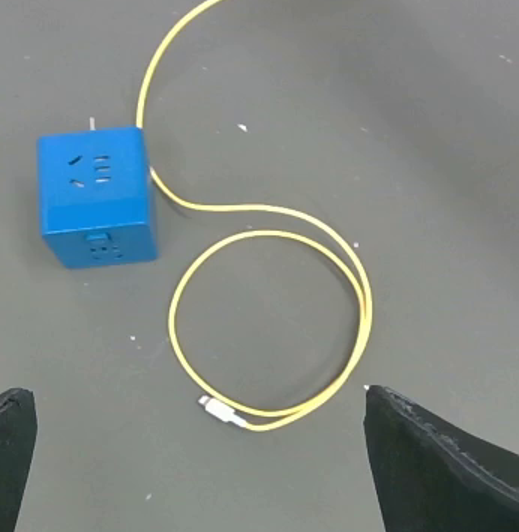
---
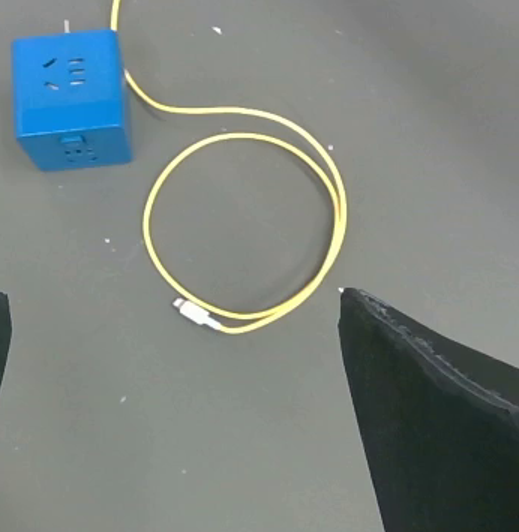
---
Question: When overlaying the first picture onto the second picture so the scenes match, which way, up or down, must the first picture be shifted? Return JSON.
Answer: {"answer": "up"}

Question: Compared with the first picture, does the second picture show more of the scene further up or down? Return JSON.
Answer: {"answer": "down"}

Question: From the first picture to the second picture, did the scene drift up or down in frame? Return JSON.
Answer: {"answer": "up"}

